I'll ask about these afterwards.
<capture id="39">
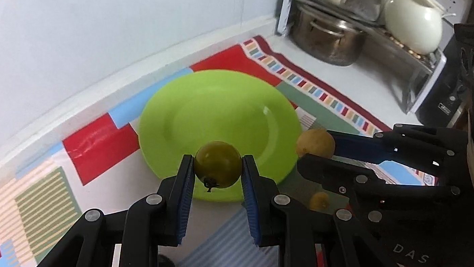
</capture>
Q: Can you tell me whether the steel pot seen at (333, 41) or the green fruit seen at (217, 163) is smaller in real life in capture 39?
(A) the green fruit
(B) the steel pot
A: (A) the green fruit
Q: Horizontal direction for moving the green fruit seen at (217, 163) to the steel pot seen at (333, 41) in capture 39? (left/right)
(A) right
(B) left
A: (A) right
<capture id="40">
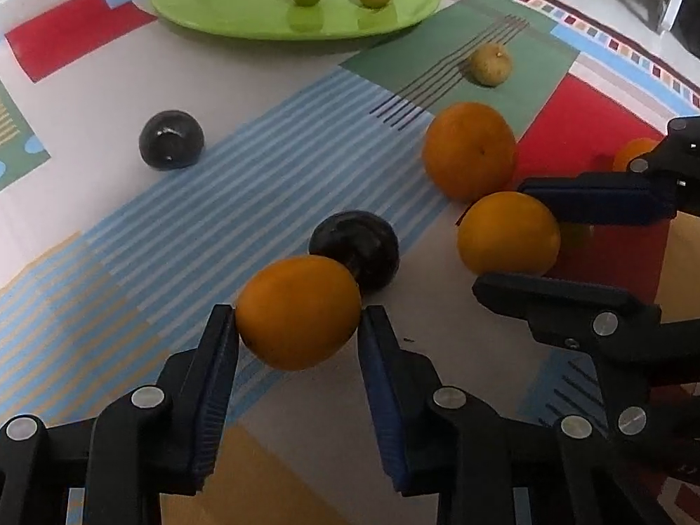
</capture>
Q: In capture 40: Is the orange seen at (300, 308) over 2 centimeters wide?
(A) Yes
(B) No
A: (A) Yes
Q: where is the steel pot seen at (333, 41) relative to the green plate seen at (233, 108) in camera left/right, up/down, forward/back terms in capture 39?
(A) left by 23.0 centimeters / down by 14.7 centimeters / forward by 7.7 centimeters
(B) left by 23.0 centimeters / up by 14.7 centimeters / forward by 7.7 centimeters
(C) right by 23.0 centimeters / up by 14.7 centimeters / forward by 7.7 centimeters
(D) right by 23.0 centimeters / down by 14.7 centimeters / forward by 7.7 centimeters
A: (C) right by 23.0 centimeters / up by 14.7 centimeters / forward by 7.7 centimeters
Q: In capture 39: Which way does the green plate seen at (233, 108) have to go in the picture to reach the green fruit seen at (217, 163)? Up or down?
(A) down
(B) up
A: (A) down
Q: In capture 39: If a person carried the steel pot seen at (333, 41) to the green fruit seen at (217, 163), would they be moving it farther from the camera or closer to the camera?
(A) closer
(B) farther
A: (A) closer
